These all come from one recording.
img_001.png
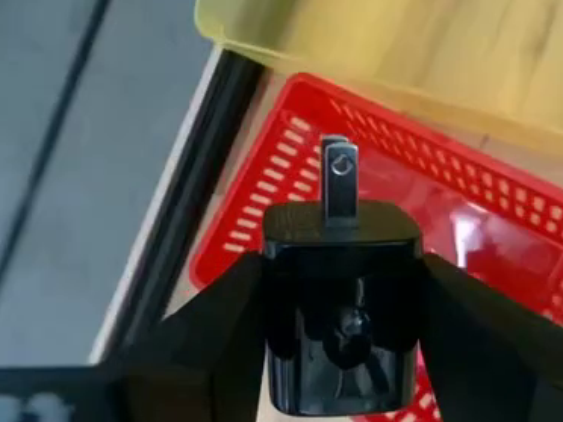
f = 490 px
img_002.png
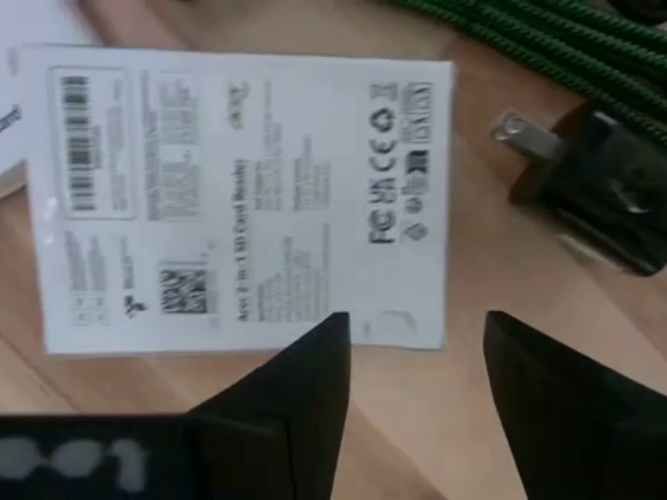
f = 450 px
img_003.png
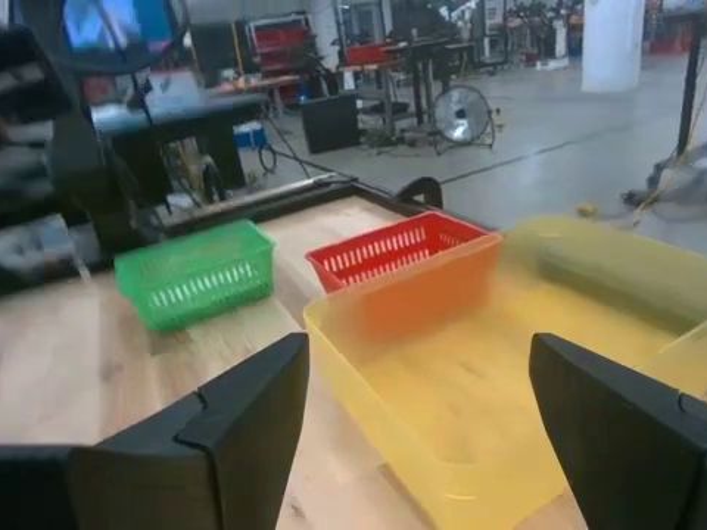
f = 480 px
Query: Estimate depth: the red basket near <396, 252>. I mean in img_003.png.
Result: The depth is 495 millimeters.
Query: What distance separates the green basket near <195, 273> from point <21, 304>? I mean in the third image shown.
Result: Approximately 299 millimeters.
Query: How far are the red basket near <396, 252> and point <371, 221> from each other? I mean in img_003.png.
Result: Estimated: 189 millimeters.
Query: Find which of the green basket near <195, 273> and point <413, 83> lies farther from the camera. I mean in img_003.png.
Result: I'd go with point <413, 83>.
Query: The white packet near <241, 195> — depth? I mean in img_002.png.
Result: About 129 millimeters.
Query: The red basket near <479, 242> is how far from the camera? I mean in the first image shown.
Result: It's roughly 219 millimeters from the lens.
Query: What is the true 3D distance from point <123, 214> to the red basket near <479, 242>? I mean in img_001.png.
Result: Straight line: 1459 millimeters.
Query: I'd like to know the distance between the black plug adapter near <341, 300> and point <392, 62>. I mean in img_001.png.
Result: Just about 199 millimeters.
